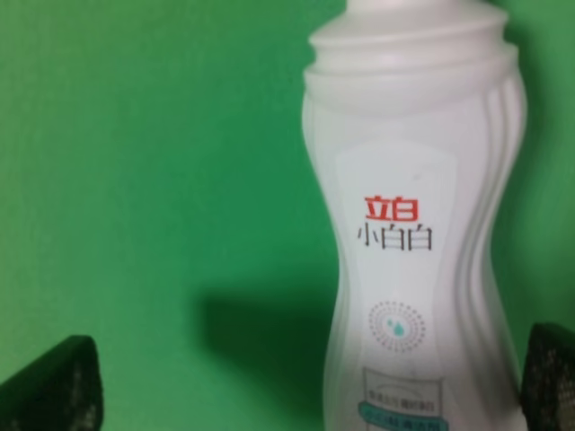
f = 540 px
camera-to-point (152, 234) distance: 13 cm.
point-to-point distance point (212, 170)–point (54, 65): 4 cm.
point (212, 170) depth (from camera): 13 cm.
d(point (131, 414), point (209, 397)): 2 cm.
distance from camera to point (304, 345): 14 cm.
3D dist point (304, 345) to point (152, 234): 5 cm.
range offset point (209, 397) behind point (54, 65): 3 cm.
